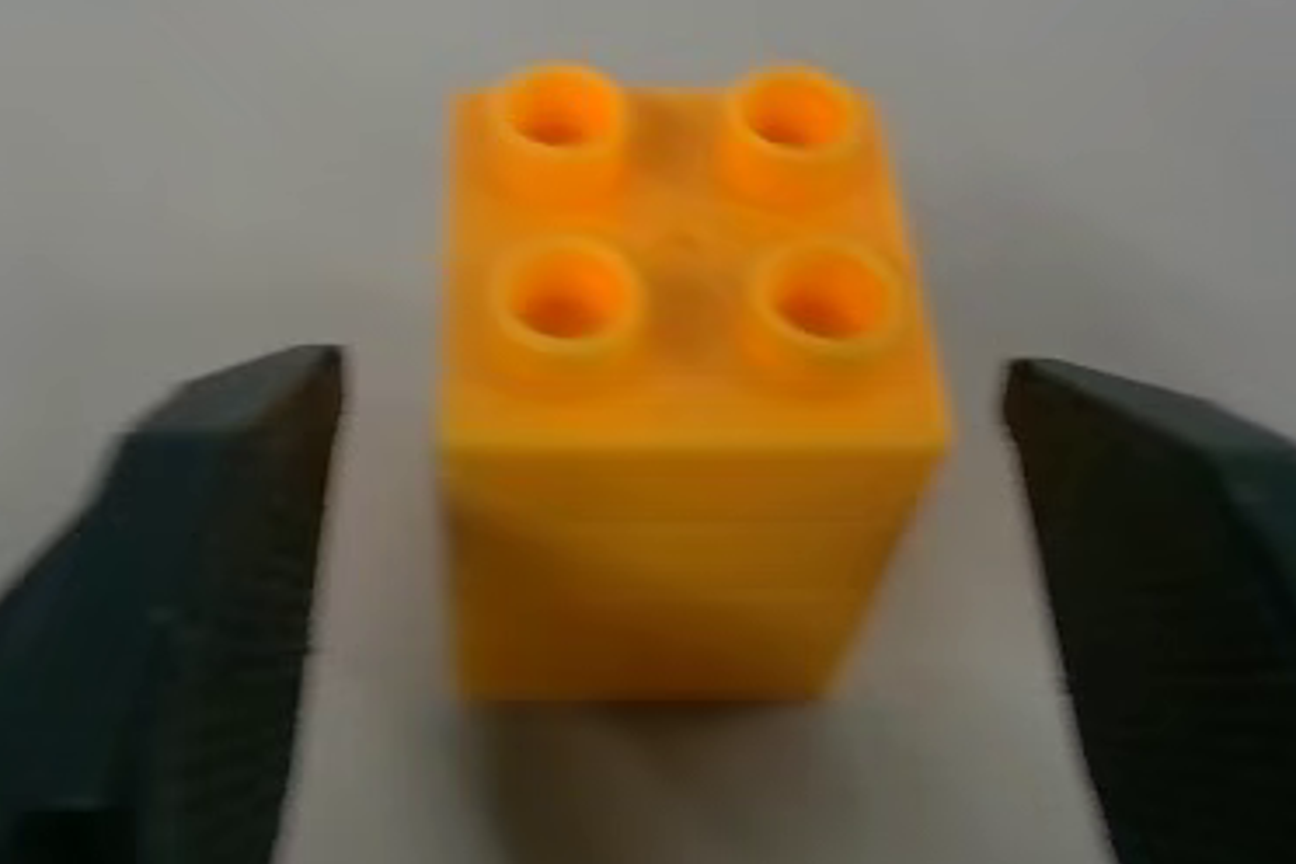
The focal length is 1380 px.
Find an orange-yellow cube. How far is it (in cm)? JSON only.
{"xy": [677, 384], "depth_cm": 8.6}
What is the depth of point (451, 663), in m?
0.108
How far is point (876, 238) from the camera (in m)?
0.092
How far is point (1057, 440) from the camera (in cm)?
9.3
